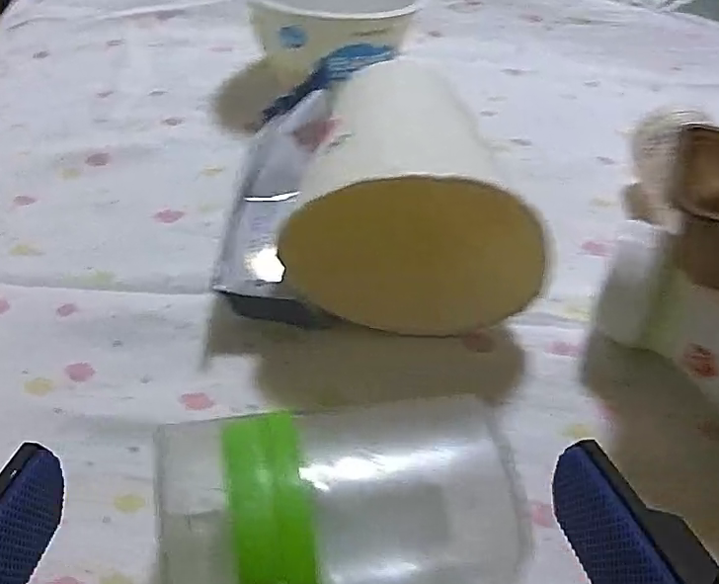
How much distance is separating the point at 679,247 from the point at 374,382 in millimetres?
100

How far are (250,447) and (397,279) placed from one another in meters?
0.080

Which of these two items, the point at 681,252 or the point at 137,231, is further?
the point at 137,231

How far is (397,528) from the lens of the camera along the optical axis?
0.362ft

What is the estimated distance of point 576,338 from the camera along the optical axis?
0.200m

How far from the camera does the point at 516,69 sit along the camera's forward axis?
0.328 m

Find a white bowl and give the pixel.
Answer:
(334, 16)

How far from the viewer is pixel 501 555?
0.114 meters

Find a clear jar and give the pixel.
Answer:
(347, 525)

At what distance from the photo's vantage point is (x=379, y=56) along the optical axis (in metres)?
0.276

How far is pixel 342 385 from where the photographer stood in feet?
0.594

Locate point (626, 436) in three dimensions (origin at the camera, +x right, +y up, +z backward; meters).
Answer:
(0.085, -0.045, -0.175)

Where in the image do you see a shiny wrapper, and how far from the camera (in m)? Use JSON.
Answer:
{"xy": [268, 189], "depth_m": 0.207}

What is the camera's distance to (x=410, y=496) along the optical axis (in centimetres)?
11.4

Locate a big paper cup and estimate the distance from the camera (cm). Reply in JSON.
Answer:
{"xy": [416, 218], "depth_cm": 16.4}

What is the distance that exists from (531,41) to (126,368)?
0.311 metres

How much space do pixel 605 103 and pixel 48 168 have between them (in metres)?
0.293

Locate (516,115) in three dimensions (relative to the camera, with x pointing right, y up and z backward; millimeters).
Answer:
(81, 90, -295)

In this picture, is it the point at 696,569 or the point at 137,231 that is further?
the point at 137,231

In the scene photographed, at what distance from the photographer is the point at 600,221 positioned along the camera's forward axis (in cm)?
24.3

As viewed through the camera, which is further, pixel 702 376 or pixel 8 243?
pixel 8 243
